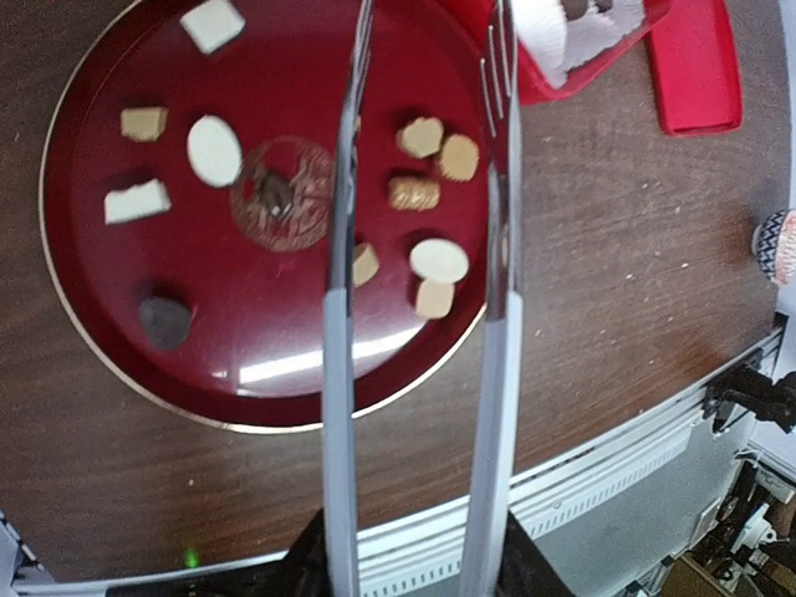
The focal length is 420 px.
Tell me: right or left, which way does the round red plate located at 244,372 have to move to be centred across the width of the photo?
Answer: right
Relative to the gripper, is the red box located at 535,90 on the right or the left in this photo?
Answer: right
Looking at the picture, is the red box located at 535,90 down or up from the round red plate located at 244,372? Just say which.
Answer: up
